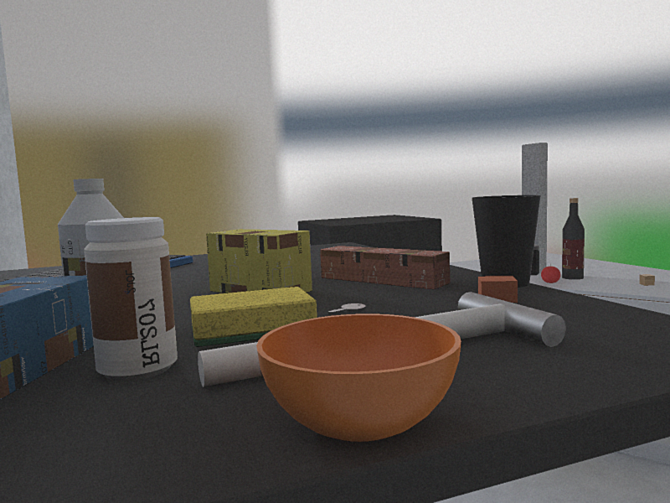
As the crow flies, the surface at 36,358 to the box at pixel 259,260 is 30 cm.
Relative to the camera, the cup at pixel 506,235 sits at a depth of 66 cm.
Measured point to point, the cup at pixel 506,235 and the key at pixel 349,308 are 23 cm apart.
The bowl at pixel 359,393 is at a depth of 25 cm.
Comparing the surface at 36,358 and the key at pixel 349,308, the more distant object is the key at pixel 349,308.
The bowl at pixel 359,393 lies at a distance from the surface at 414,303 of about 37 cm.
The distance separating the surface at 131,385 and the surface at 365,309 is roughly 27 cm.
